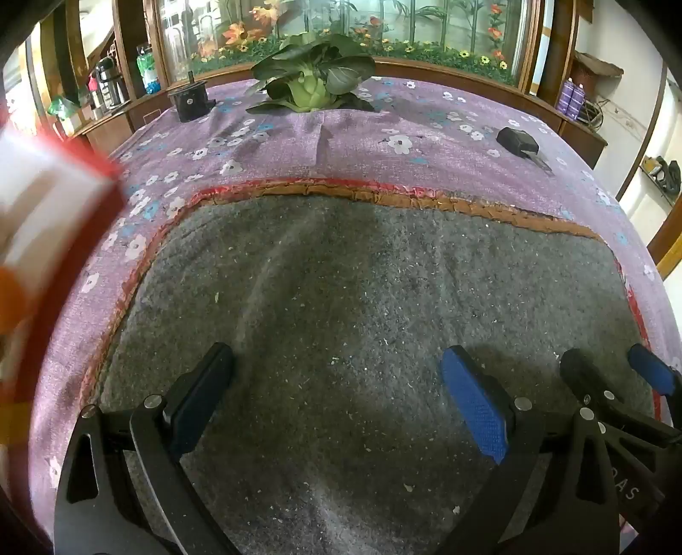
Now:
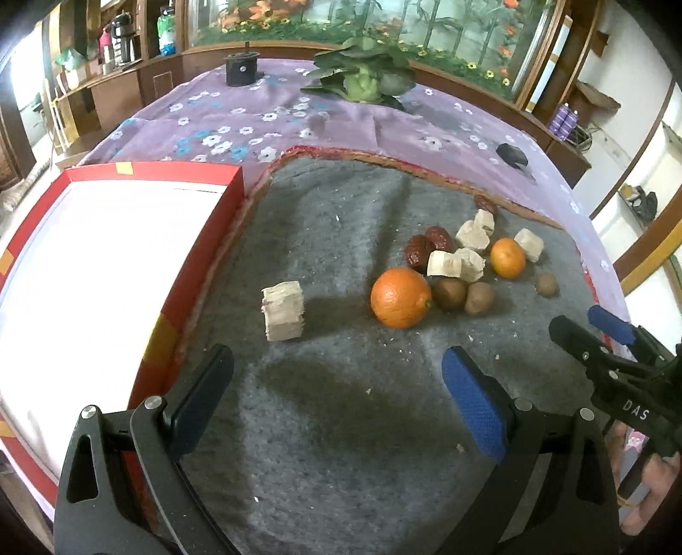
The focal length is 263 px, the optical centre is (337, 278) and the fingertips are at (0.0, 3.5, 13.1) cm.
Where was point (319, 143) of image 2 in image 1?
[234, 178]
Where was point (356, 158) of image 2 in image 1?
[266, 192]
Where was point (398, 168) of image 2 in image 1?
[327, 194]
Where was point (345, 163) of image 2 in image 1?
[248, 203]
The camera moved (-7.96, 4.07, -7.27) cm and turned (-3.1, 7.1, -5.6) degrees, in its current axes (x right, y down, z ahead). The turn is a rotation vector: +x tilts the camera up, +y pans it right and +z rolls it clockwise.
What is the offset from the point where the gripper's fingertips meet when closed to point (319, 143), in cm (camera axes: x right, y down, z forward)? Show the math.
Match in image 1: (234, 178)
Lens distortion: large, but it has little effect on this depth
Without the rotation = (234, 178) rotated by (3.1, -7.1, 5.6) degrees = (203, 143)
Disparity in x = 203 - 319 = -116 px
Pixels from centre = 203 - 337 = -134 px
Depth = (focal length · move right - pixels from centre · move ahead) / disparity = (263 · (-7.96) - (-134) · (-7.27)) / (-116) = (-2093.48 - 974.18) / (-116) = -3067.66 / (-116) = 26.4 cm
Right of the camera ≈ -2.0 cm
Down from the camera ≈ -15.0 cm
From the fingertips = (right, down, depth) - fingertips = (-2.0, -15.0, 26.4) - (0.0, 3.5, 13.1) = (-2.0, -18.5, 13.3) cm
Between the fingers? no
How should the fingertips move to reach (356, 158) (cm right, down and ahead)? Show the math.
Match in image 1: (266, 192)
Lens distortion: small
Without the rotation = (266, 192) rotated by (3.1, -7.1, 5.6) degrees = (238, 163)
Disparity in x = 238 - 356 = -118 px
Pixels from centre = 238 - 337 = -99 px
Depth = (focal length · move right - pixels from centre · move ahead) / disparity = (263 · (-7.96) - (-99) · (-7.27)) / (-118) = (-2093.48 - 719.73) / (-118) = -2813.21 / (-118) = 23.8 cm
Right of the camera ≈ 1.8 cm
Down from the camera ≈ -11.7 cm
From the fingertips = (right, down, depth) - fingertips = (1.8, -11.7, 23.8) - (0.0, 3.5, 13.1) = (1.8, -15.2, 10.7) cm
Between the fingers? no
